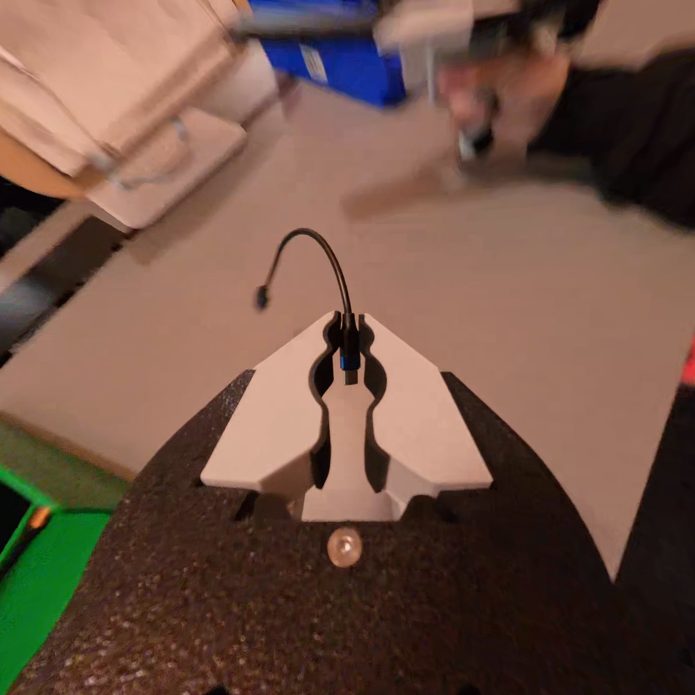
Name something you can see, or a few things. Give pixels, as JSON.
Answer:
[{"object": "cable", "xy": [340, 278]}]

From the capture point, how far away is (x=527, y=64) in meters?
0.234

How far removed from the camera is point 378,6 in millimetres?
210

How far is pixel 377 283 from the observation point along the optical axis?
29.9cm

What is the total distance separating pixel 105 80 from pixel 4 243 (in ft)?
6.918

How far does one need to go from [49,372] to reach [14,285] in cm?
17.9

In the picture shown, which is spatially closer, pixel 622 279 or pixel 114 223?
pixel 622 279

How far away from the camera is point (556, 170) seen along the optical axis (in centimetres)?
31.7

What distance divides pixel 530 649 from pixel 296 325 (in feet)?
0.899

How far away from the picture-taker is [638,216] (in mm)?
278

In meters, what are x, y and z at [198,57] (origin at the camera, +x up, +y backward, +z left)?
(0.325, -0.326, 0.167)

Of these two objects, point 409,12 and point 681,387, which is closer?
point 409,12

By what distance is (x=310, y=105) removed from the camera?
0.448 metres

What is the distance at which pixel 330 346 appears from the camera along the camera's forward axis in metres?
0.115

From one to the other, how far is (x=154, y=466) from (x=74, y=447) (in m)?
0.318

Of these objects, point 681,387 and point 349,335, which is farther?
point 681,387

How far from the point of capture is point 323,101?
0.446 m

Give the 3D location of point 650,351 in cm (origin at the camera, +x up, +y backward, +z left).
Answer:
(-0.3, -22.9, -23.8)
